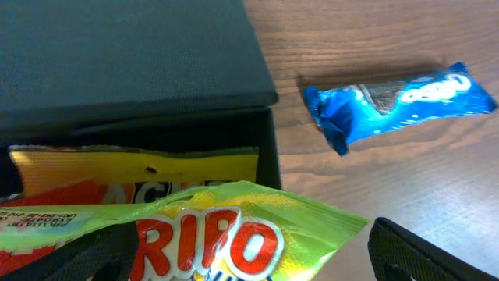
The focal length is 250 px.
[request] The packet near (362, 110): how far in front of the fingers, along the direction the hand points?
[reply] 0.102 m
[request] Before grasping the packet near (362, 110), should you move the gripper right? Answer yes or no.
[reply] yes
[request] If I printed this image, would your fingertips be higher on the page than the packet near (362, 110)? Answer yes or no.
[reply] no
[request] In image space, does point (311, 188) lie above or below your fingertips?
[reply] above
